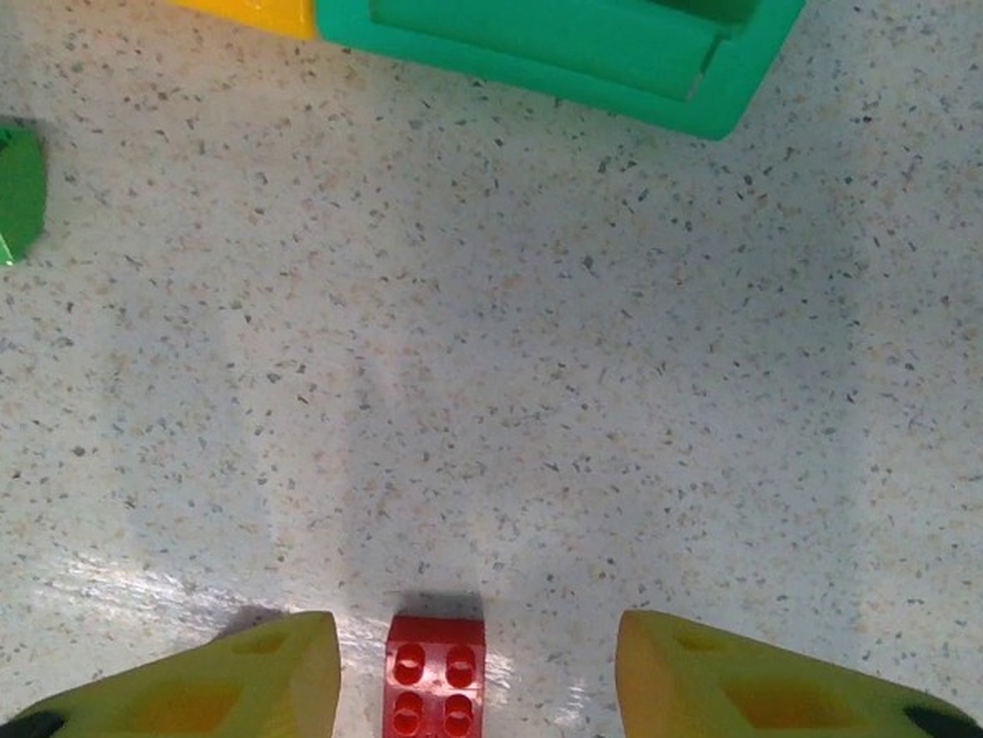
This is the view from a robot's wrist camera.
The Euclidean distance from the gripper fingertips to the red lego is 12.6 cm.
